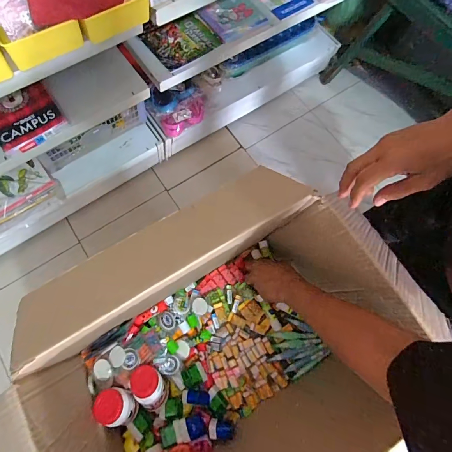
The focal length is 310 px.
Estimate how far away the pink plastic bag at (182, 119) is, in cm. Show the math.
Endpoints: (161, 129), (205, 102)
True size ≈ 18.7 cm
Size in the image = √((205 - 161)² + (129 - 102)²) = 52 px
Depth = focal length · true size / size in the image = 310 · 18.7 / 52 = 111.5 cm
